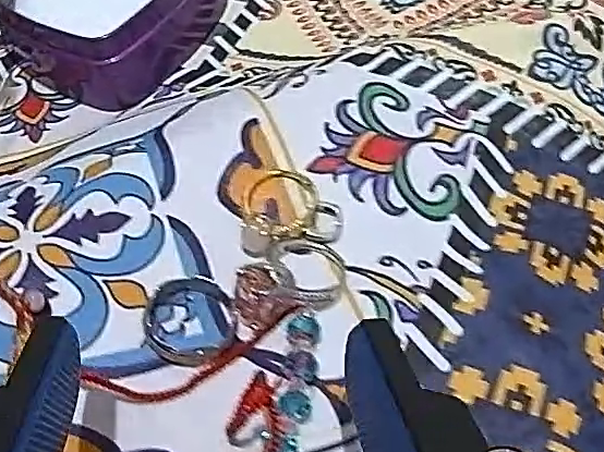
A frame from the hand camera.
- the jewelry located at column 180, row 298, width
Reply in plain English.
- 0.8 in
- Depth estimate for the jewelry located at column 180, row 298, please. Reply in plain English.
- Estimated at 6.3 in.
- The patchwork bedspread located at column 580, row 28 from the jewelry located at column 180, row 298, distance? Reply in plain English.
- It comes to 6.6 in.
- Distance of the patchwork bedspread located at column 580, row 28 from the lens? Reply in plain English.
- Its depth is about 8.2 in.
